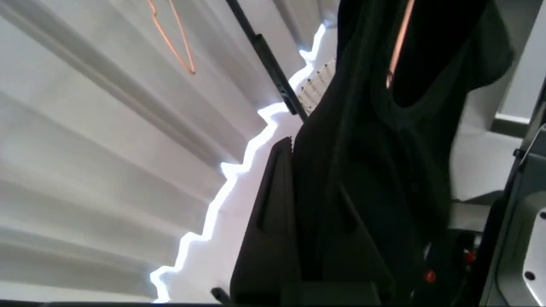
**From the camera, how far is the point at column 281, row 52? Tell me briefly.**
In this image, the depth of the point at column 281, row 52 is roughly 1.31 m.

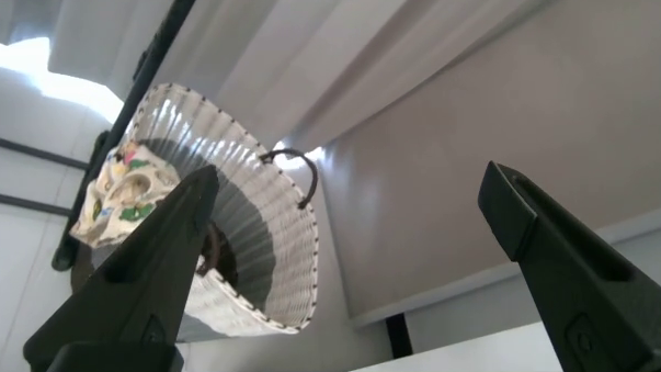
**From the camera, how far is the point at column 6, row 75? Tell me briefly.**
In this image, the depth of the point at column 6, row 75 is roughly 0.87 m.

